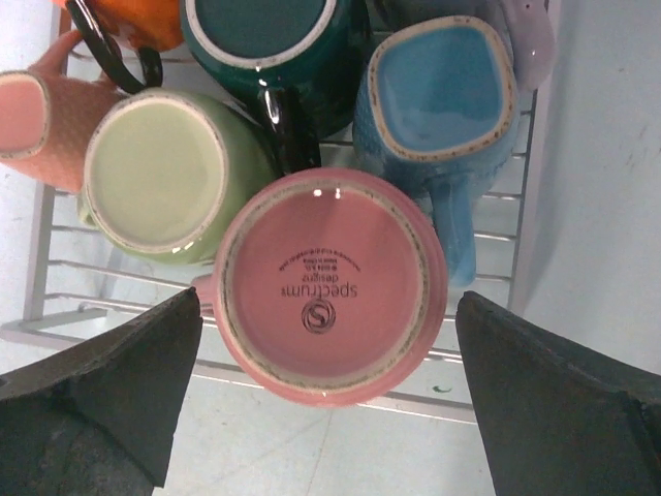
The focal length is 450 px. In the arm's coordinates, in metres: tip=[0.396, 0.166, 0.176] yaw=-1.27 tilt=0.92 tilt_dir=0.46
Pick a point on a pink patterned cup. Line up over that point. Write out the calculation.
Pink patterned cup: at (40, 109)
Spot straight below the gripper: (331, 296)
Gap right in the image ≈ -0.146 m
Gap up in the image ≈ 0.083 m
Image right, in the arm's axes = (cos(yaw), sin(yaw)) = (cos(-1.27), sin(-1.27)) = (0.296, -0.955)
Image up, in the arm's axes = (-sin(yaw), cos(yaw)) = (0.955, 0.296)
Move = gap right * image right + gap up * image up = -0.146 * (0.296, -0.955) + 0.083 * (0.955, 0.296) = (0.036, 0.164) m
Goal = tip + move = (0.396, 0.166) + (0.036, 0.164) = (0.432, 0.330) m
Length of the move = sqrt(0.036^2 + 0.164^2) = 0.168 m
Lined up before moving (within 0.02 m)? 0.168 >= 0.02, so no
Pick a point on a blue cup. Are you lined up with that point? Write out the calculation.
Blue cup: at (436, 119)
Spot straight below the gripper: (331, 296)
Gap right in the image ≈ 0.037 m
Gap up in the image ≈ 0.064 m
Image right, in the arm's axes = (cos(yaw), sin(yaw)) = (cos(-1.27), sin(-1.27)) = (0.296, -0.955)
Image up, in the arm's axes = (-sin(yaw), cos(yaw)) = (0.955, 0.296)
Move = gap right * image right + gap up * image up = 0.037 * (0.296, -0.955) + 0.064 * (0.955, 0.296) = (0.072, -0.016) m
Goal = tip + move = (0.396, 0.166) + (0.072, -0.016) = (0.468, 0.150) m
Length of the move = sqrt(0.072^2 + (-0.016)^2) = 0.074 m
Lined up (within 0.02 m)? 0.074 >= 0.02, so no
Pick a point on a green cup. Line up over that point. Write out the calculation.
Green cup: at (181, 165)
Spot straight below the gripper: (331, 296)
Gap right in the image ≈ -0.074 m
Gap up in the image ≈ 0.053 m
Image right, in the arm's axes = (cos(yaw), sin(yaw)) = (cos(-1.27), sin(-1.27)) = (0.296, -0.955)
Image up, in the arm's axes = (-sin(yaw), cos(yaw)) = (0.955, 0.296)
Move = gap right * image right + gap up * image up = -0.074 * (0.296, -0.955) + 0.053 * (0.955, 0.296) = (0.029, 0.086) m
Goal = tip + move = (0.396, 0.166) + (0.029, 0.086) = (0.425, 0.252) m
Length of the move = sqrt(0.029^2 + 0.086^2) = 0.091 m
Lined up before moving (within 0.02 m)? 0.091 >= 0.02, so no
